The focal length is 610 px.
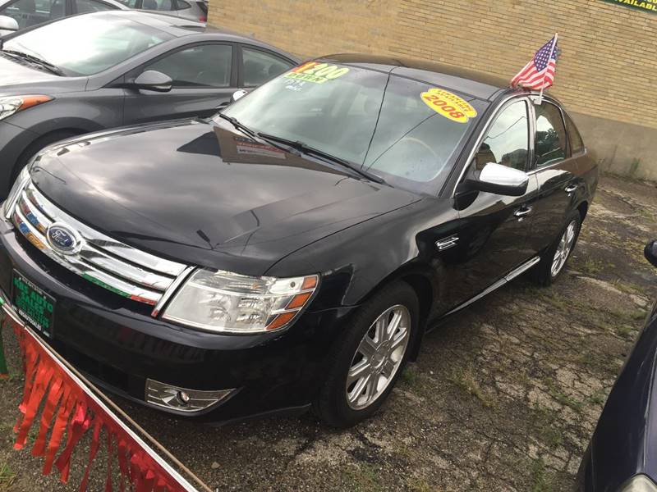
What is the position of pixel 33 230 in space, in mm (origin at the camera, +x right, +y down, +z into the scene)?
(-1205, -62, 2502)

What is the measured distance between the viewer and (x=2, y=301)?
8.25ft

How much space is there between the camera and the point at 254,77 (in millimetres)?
5777

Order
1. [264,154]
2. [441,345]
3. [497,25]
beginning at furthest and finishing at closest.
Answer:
1. [497,25]
2. [441,345]
3. [264,154]

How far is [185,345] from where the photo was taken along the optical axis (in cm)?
211

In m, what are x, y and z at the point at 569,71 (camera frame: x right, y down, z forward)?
(4.62, -3.35, 11.75)

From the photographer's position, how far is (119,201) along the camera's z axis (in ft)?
7.89

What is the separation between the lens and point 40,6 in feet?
26.6

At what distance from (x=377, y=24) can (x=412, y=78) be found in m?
8.73

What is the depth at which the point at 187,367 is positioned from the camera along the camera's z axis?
2123 mm

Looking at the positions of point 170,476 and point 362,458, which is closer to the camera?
point 170,476

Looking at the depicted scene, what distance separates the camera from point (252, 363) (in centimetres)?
219

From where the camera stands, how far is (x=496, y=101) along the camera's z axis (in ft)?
11.7

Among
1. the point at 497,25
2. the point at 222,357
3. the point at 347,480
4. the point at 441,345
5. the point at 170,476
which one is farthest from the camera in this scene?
the point at 497,25

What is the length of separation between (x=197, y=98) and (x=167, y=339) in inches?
137

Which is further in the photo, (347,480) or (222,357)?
(347,480)

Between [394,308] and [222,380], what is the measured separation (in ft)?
3.00

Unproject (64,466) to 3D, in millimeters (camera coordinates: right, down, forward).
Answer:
(-889, 743, 2064)

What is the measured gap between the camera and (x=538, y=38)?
11.6 m

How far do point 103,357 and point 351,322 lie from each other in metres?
0.94

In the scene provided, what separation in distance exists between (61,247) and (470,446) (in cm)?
206

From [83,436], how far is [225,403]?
2.37 ft

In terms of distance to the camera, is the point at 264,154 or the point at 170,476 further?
the point at 264,154
